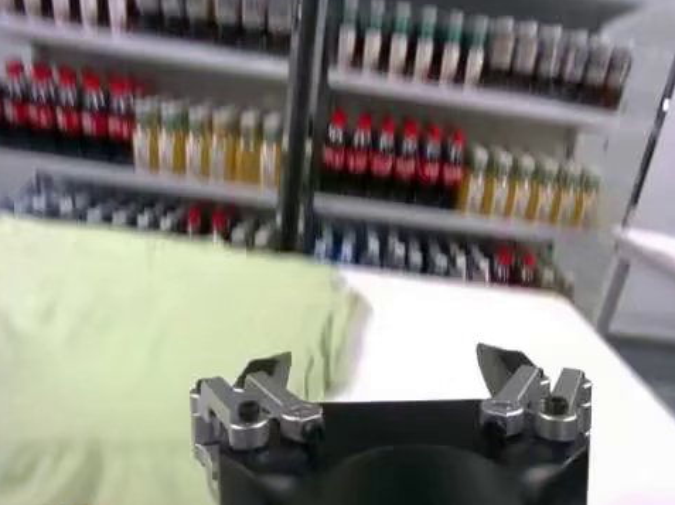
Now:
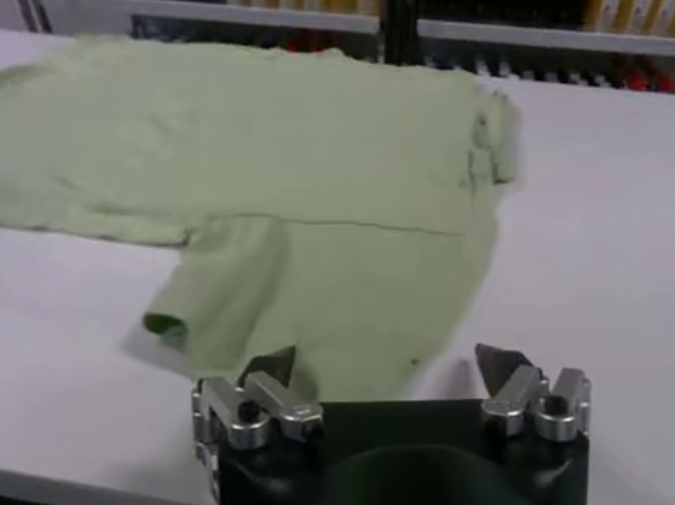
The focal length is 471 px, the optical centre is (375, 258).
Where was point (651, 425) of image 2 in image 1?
out of view
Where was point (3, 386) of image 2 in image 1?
out of view
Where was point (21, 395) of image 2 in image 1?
out of view
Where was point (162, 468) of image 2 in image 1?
out of view
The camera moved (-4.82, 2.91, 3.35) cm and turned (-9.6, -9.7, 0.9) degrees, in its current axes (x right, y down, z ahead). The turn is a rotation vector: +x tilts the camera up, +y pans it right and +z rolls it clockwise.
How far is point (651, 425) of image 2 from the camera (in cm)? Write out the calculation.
In image 1: out of view, so can't triangulate
Depth ≈ 22.2 cm
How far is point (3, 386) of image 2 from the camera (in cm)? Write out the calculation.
In image 1: out of view, so can't triangulate
Depth ≈ 22.7 cm
